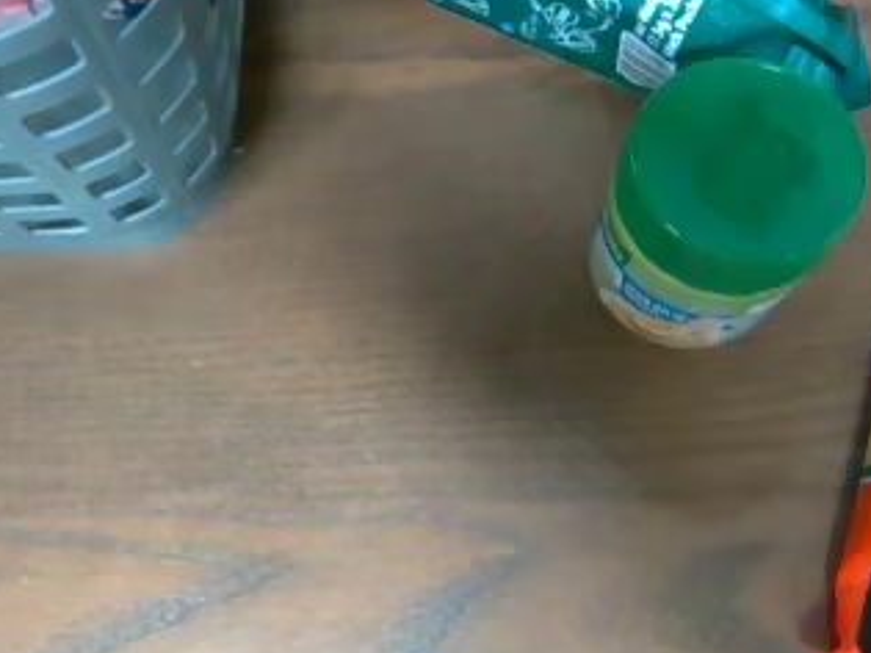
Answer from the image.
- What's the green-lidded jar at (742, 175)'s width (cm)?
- Around 6.0 centimeters
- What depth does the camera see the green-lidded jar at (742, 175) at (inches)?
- Around 9.8 inches
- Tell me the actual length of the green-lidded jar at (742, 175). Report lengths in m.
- Around 0.094 meters
